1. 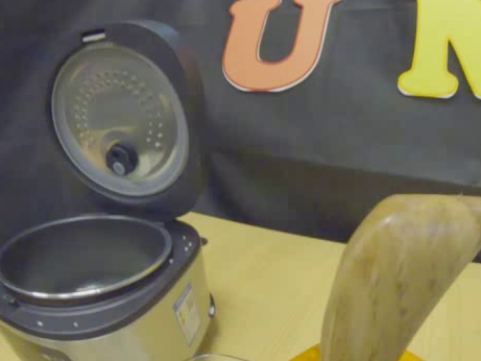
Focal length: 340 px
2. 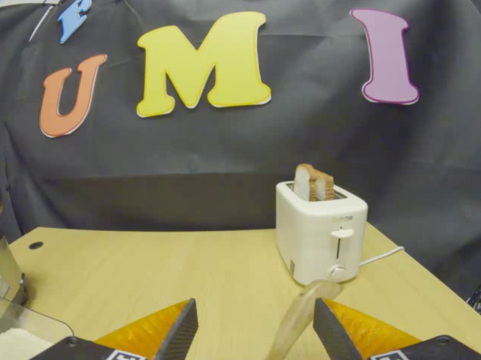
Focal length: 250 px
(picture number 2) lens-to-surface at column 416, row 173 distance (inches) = 19.8
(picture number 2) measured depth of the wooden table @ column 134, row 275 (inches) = 16.8
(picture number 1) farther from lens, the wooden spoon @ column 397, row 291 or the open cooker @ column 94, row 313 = open cooker
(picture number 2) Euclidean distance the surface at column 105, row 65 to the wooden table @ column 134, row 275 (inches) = 27.6
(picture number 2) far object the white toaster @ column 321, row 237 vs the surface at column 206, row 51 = surface at column 206, row 51
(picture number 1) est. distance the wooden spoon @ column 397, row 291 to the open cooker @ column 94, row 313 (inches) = 9.6
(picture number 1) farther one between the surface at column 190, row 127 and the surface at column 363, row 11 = surface at column 363, row 11
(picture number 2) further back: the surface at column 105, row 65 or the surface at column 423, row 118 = surface at column 105, row 65
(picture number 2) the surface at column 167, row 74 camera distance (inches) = 22.7
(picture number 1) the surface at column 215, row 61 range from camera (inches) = 35.5
